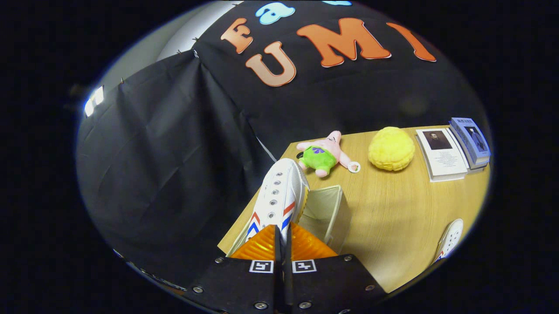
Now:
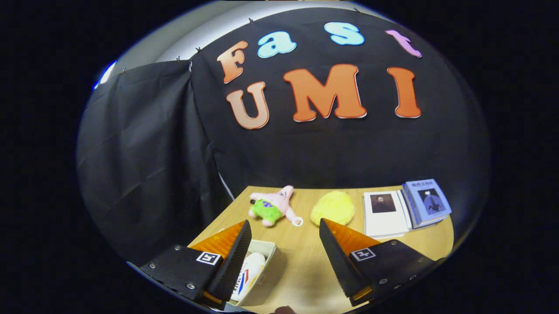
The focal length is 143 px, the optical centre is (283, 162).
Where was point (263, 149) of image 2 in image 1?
[299, 103]
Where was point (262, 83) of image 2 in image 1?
[278, 43]
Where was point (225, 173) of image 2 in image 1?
[263, 136]
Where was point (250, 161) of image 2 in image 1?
[288, 119]
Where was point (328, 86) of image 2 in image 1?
[344, 34]
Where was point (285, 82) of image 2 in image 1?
[300, 37]
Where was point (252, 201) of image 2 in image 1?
[299, 155]
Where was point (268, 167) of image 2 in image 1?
[309, 121]
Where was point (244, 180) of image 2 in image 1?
[284, 139]
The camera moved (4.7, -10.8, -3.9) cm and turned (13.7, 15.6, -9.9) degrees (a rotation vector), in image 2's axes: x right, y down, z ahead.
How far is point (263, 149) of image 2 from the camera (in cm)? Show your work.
Match in image 1: (299, 103)
Lens distortion: too large to triangulate
Estimated depth ~ 91.3 cm
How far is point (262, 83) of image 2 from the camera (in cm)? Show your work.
Match in image 1: (278, 43)
Lens distortion: too large to triangulate
Estimated depth ~ 69.6 cm
